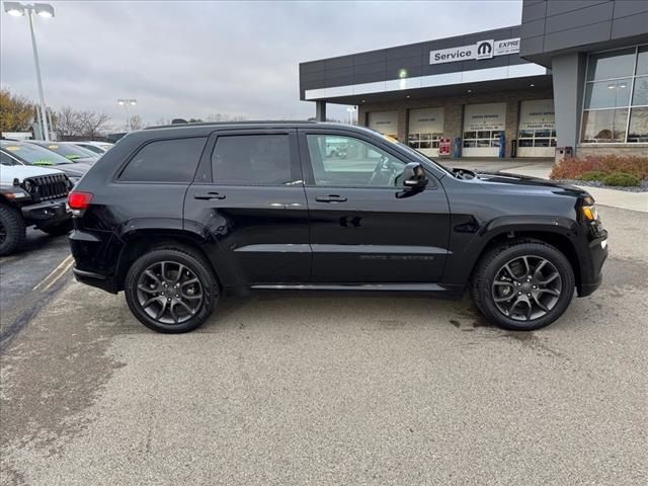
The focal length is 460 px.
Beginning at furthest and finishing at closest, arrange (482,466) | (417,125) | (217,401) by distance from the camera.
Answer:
(417,125)
(217,401)
(482,466)

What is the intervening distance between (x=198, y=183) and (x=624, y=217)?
28.4 ft

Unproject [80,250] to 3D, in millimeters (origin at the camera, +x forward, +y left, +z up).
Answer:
(4039, 2158, -67)

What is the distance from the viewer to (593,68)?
655 inches

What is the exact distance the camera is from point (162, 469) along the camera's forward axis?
239cm

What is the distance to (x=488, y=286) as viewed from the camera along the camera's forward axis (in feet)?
12.6

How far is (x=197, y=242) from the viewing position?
12.8ft

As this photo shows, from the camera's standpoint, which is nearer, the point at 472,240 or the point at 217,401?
the point at 217,401

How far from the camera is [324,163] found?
156 inches

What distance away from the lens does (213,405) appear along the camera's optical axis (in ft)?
9.71

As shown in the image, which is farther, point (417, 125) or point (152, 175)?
point (417, 125)

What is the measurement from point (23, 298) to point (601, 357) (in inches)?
228

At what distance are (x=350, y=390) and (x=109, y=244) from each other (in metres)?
2.42

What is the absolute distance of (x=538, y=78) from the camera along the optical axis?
2627 centimetres

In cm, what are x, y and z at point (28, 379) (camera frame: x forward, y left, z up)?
(335, 217, -100)

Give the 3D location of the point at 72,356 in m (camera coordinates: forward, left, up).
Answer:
(3.68, 2.03, -0.92)

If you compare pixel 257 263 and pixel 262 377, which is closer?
pixel 262 377

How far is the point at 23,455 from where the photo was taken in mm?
2527

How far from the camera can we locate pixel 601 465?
233 cm

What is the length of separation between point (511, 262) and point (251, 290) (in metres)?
2.26

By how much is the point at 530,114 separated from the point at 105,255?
33734 mm

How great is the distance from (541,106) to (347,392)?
110 ft

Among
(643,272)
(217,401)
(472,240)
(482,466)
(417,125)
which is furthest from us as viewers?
(417,125)
